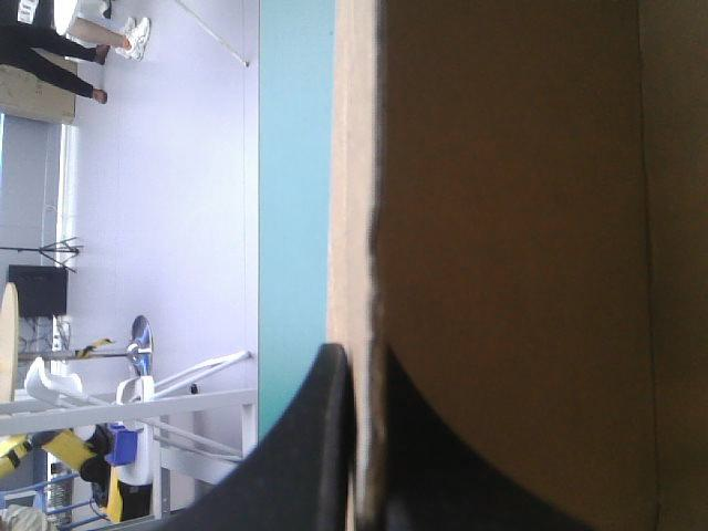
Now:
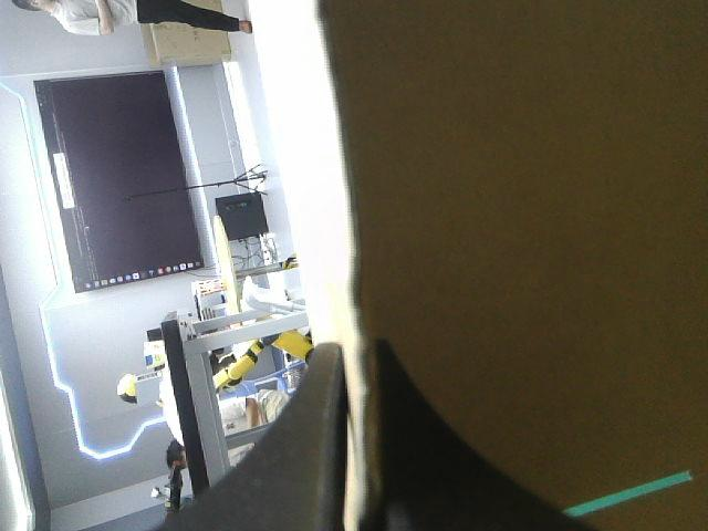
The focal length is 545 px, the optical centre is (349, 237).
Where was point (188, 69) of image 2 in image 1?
[18, 120]
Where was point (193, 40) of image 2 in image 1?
[33, 92]
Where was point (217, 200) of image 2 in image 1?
[11, 268]
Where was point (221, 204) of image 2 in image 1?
[15, 272]
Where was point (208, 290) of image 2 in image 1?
out of view
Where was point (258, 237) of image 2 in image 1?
[51, 318]
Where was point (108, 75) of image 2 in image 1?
out of view
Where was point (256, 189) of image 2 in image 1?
[63, 264]
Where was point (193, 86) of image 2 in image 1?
[18, 139]
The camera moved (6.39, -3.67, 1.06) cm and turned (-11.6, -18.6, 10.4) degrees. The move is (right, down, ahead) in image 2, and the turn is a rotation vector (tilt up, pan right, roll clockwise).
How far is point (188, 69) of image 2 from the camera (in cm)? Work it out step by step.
In image 1: (18, 120)
Lens distortion: small
Corrected for the turn = (18, 120) rotated by (11.6, 18.6, -10.4) degrees = (193, 65)
Disparity in x = 193 - 188 = 5 px, too small to triangulate
Depth ≈ 541.6 cm
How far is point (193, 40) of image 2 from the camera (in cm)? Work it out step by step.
In image 1: (33, 92)
Lens distortion: small
Corrected for the turn = (33, 92) rotated by (11.6, 18.6, -10.4) degrees = (198, 35)
Disparity in x = 198 - 193 = 5 px, too small to triangulate
Depth ≈ 524.1 cm
